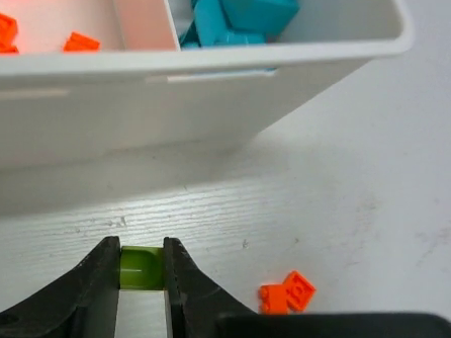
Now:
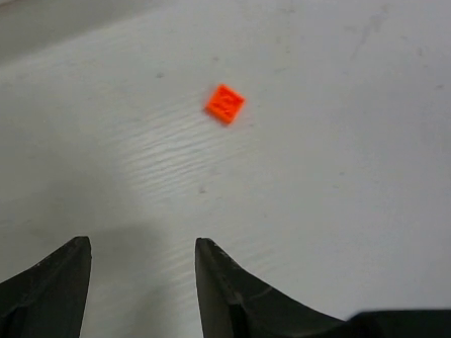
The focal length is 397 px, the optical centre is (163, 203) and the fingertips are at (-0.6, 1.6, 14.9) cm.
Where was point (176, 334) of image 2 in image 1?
out of view
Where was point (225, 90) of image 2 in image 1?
[298, 278]
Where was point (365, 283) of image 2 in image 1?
out of view
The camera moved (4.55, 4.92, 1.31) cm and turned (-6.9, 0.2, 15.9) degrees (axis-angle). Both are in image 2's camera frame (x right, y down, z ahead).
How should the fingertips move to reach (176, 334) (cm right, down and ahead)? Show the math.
Match in image 1: out of view, so can't triangulate
Estimated depth: about 17.5 cm
Right of the camera = (x - centre x) * depth / focal length = (176 - 163) * 17.5 / 397 = 0.6 cm
Down from the camera = (y - centre y) * depth / focal length = (334 - 203) * 17.5 / 397 = 5.8 cm
From the fingertips = (right, down, depth) - fingertips = (0.6, 5.8, 17.5) - (-0.6, 1.6, 14.9) = (1.2, 4.2, 2.6) cm
Would the fingertips close on that exact spot? no
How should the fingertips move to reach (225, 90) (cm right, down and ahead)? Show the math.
Match in image 1: (298, 278)
Lens distortion: small
Corrected for the turn = (298, 278) rotated by (6.9, -0.2, -15.9) degrees = (304, 191)
Shift in y = 191 - 90 = 101 px
Pixels from centre = 191 - 203 = -12 px
Depth = (focal length * move down - pixels from centre * move ahead) / shift = (397 * 4.92 - (-12) * 1.31) / 101 = (1953.24 - (-15.72)) / 101 = 1968.96 / 101 = 19.5 cm
Right of the camera = (x - centre x) * depth / focal length = (225 - 163) * 19.5 / 397 = 3.0 cm
Down from the camera = (y - centre y) * depth / focal length = (90 - 203) * 19.5 / 397 = -5.6 cm
From the fingertips = (right, down, depth) - fingertips = (3.0, -5.6, 19.5) - (-0.6, 1.6, 14.9) = (3.6, -7.2, 4.6) cm
Would the fingertips close on that exact spot? no
